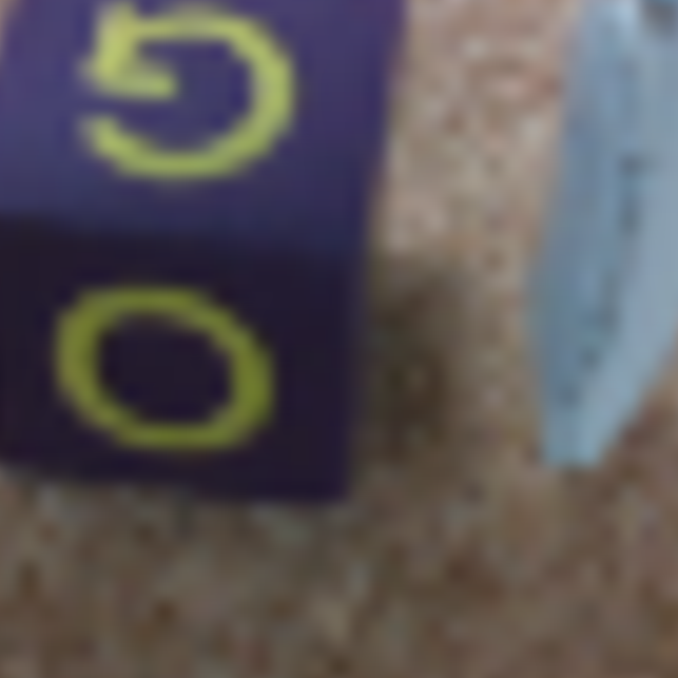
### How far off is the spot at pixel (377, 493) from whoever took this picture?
~7.4 in

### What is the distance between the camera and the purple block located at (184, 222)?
~6.4 in

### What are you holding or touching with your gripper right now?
Nothing that I can see.

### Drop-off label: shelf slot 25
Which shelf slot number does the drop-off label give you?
The label gives shelf slot 25.

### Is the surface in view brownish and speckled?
Yes, the surface is a speckled brown.

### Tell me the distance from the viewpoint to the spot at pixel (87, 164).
~6.5 in

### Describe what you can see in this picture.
A blurry close-up shows a dark purple object with yellow-green markings on a speckled brown surface, with part of a pale blue object at the right edge.

